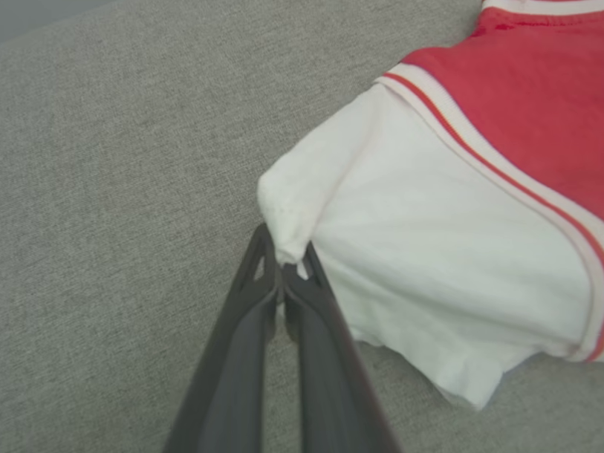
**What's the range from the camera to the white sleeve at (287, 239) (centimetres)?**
9.1

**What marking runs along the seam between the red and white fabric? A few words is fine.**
White band with a thin red stripe

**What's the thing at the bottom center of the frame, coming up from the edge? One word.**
Gripper

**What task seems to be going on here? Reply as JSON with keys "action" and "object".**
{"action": "grasping", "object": "red and white cloth"}

